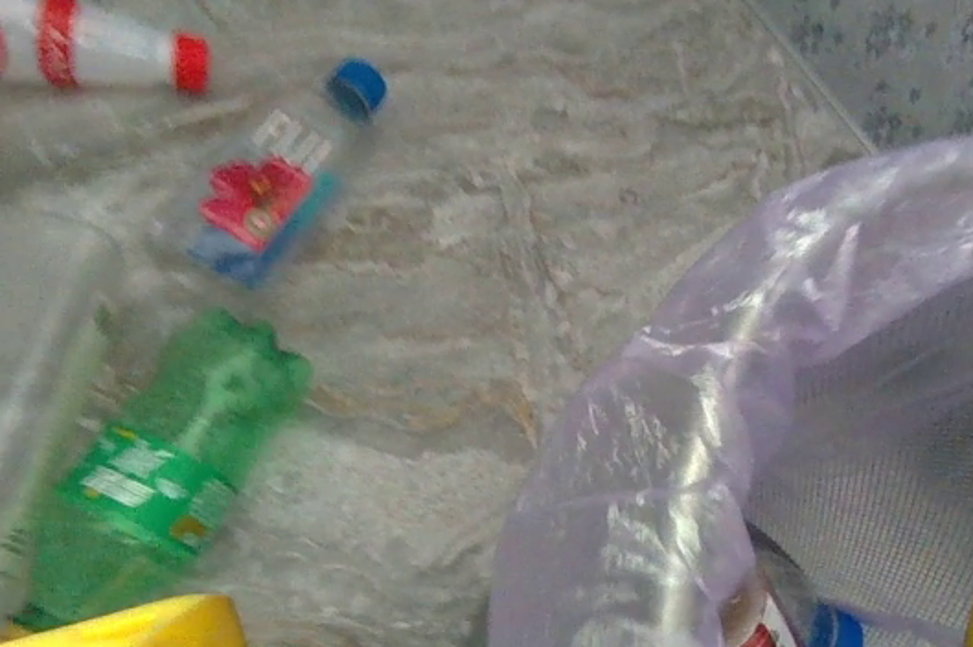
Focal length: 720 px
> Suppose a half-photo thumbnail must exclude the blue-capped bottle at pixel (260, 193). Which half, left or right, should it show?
Right.
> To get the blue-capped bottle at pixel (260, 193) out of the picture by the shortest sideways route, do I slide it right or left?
Left.
